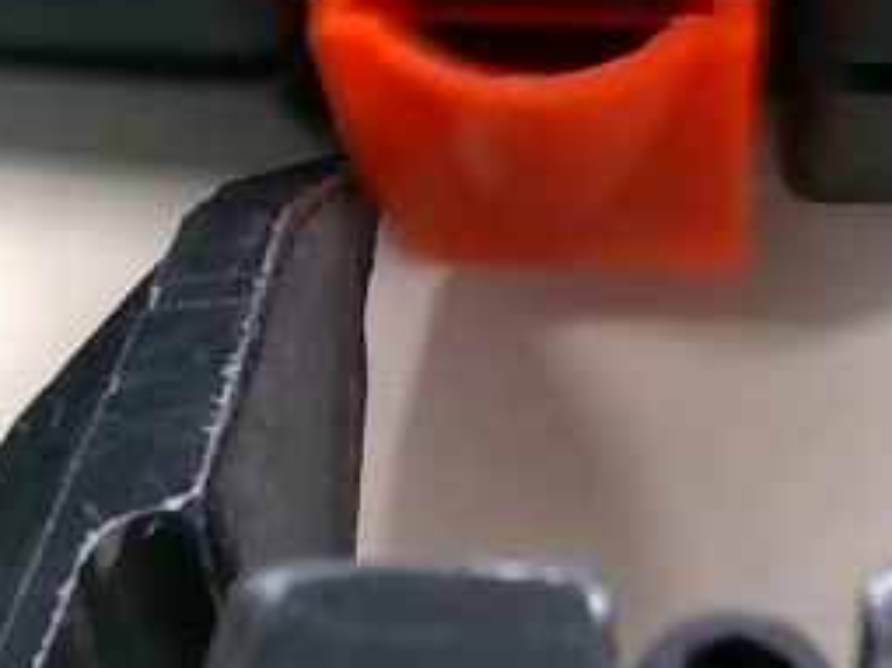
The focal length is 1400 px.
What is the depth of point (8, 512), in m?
0.063
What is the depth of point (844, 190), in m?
0.106
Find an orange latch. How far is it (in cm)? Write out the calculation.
Position in the image: (536, 54)
Edge pixels: (318, 67), (759, 76)
Span in pixels = sqrt((759 - 318)**2 + (76 - 67)**2) = 441 px
Actual span ~ 2.6 cm
Depth = focal length * actual span / span in pixels = 1400 * 2.6 / 441 = 8.3 cm
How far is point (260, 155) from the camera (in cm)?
10.6
